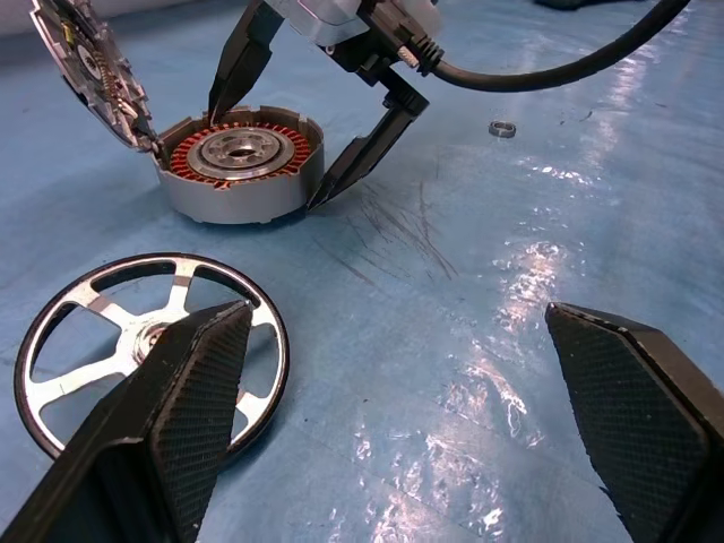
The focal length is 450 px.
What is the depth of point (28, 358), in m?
0.136
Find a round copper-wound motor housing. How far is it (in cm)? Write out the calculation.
Location: (222, 191)
Edges: (156, 169), (323, 162)
Size in pixels = sqrt((323 - 156)**2 + (169 - 162)**2) = 167 px
Actual size ~ 8.7 cm
Depth = focal length * actual size / size in pixels = 450 * 8.7 / 167 = 23.4 cm
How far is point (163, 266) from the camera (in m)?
0.170
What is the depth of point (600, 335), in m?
0.083
